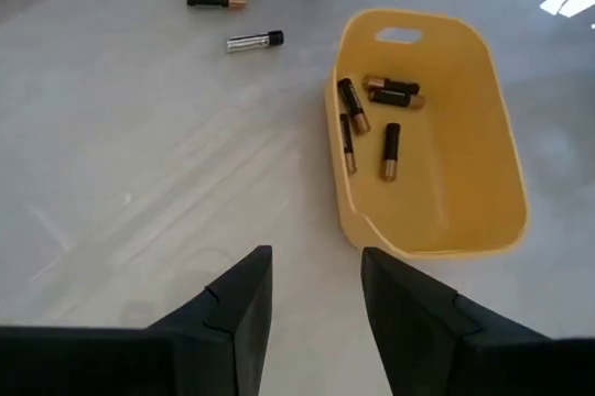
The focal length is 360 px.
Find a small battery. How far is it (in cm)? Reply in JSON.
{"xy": [240, 43], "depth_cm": 25.4}
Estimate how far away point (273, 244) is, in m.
0.231
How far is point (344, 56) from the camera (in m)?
0.241
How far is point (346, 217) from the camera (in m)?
0.214
